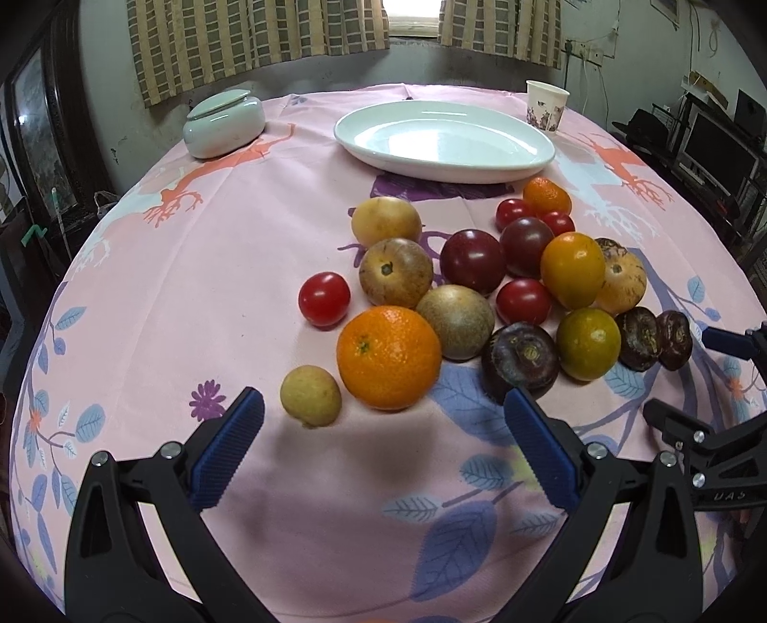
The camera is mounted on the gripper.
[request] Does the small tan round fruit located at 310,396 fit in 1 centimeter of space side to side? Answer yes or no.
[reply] No
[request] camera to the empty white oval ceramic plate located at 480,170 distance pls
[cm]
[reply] About 21.2 centimeters
